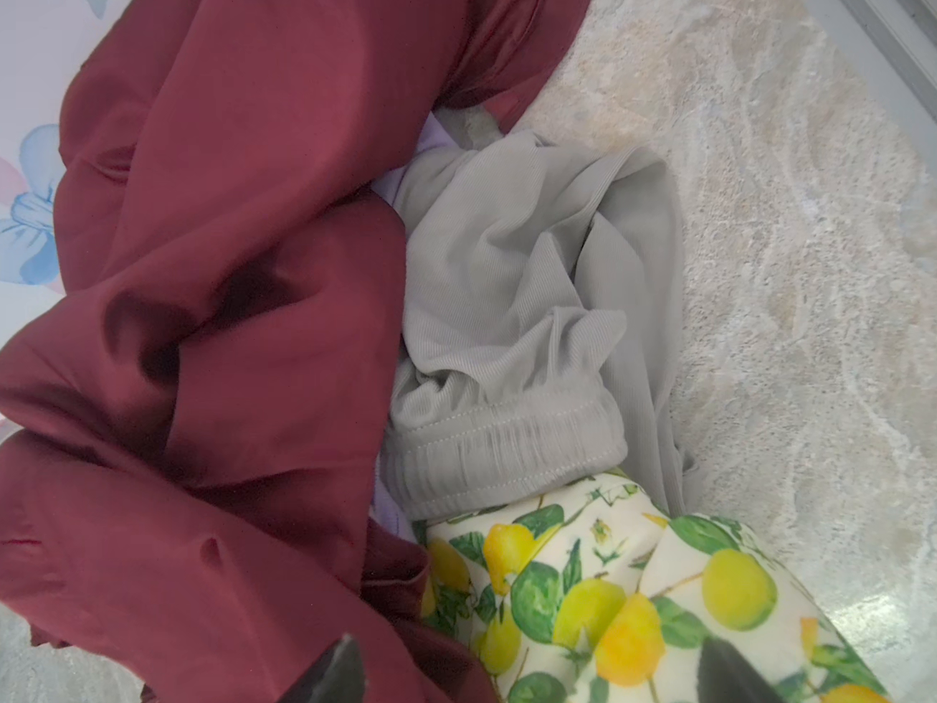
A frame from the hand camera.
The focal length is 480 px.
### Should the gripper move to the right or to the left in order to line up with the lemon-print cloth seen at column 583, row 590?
right

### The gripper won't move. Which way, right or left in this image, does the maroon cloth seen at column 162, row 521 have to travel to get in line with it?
right

